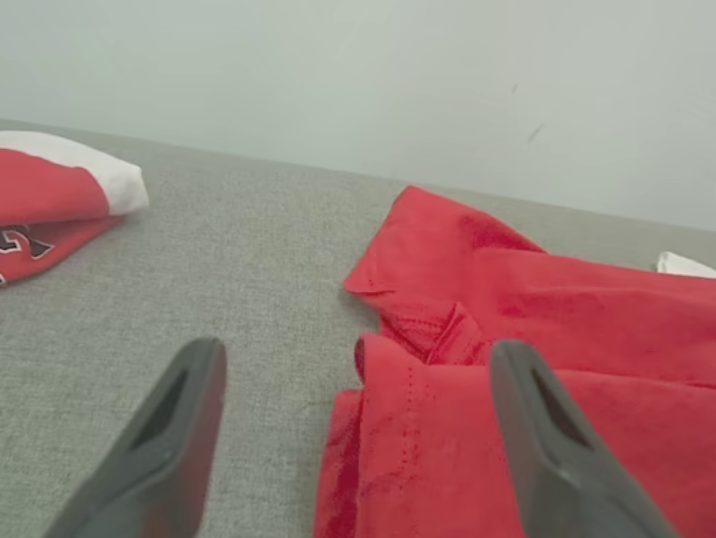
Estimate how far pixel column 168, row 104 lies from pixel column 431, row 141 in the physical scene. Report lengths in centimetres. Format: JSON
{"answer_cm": 24.3}
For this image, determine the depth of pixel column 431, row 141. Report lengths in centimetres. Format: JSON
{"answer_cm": 64.2}
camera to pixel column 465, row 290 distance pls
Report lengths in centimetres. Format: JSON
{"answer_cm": 29.6}
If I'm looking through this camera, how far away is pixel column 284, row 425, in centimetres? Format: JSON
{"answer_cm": 22.2}
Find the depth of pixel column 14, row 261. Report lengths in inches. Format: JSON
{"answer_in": 10.2}
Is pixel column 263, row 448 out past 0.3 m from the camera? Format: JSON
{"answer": false}
